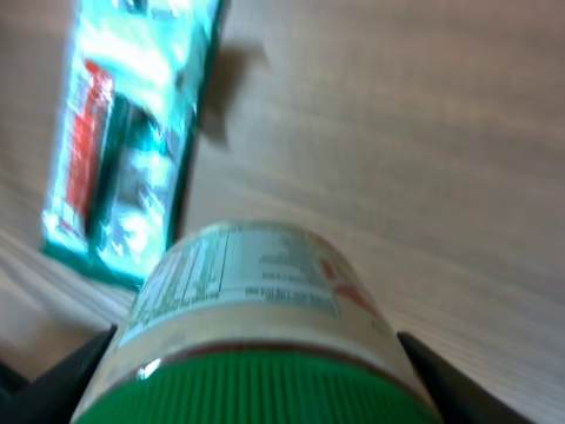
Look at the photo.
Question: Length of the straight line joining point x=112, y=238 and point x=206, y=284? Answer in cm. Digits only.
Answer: 28.2

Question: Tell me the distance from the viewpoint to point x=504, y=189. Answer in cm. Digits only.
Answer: 23.5

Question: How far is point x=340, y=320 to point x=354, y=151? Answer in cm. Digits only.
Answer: 20.7

